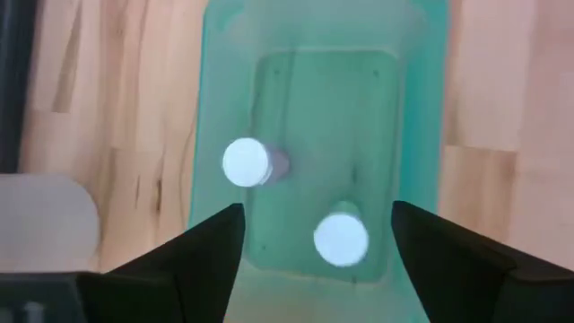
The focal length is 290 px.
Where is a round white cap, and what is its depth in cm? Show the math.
Location: (342, 234)
Edges: (314, 239), (368, 239)
Apparent size = 368 - 314 = 54 px
True size ≈ 2.8 cm
Depth = focal length × true size / apparent size = 290 × 2.8 / 54 = 15.0 cm
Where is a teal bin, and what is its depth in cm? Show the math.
Location: (324, 67)
Edges: (195, 151), (438, 167)
Apparent size = √((438 - 195)² + (167 - 151)²) = 244 px
True size ≈ 18.0 cm
Depth = focal length × true size / apparent size = 290 × 18.0 / 244 = 21.4 cm
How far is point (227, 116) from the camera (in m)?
0.228
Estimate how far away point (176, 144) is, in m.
0.237
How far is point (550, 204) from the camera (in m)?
0.184
